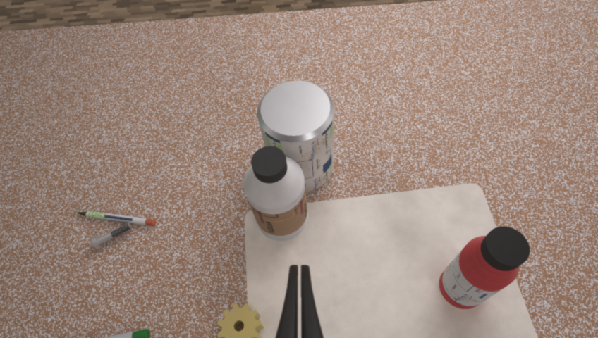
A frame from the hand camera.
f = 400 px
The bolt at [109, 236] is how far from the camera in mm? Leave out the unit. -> 436
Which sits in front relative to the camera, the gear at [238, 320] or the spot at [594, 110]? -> gear at [238, 320]
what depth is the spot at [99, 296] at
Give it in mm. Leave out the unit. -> 415
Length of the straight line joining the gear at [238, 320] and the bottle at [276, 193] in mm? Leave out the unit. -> 126
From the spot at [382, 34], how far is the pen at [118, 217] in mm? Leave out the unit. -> 425
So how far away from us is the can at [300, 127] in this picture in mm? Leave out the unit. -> 369
